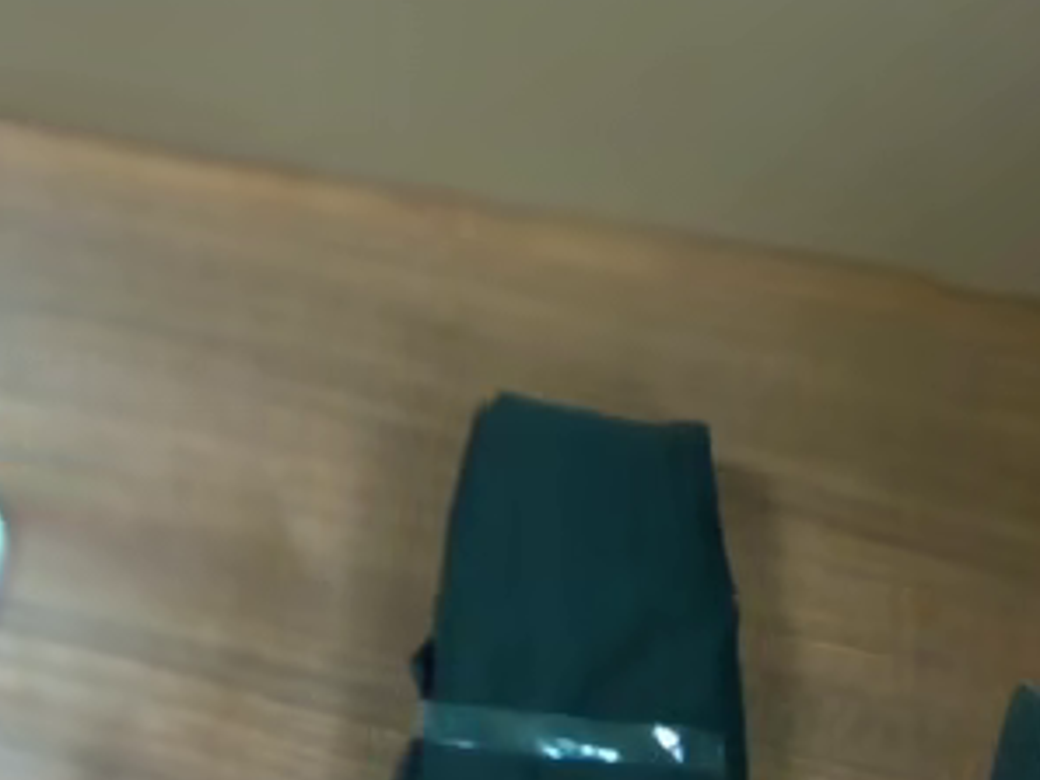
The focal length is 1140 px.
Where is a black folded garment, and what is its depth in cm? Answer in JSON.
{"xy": [572, 680], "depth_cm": 37.2}
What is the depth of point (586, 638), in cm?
37.9
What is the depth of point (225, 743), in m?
0.411
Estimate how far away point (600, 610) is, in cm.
38.4
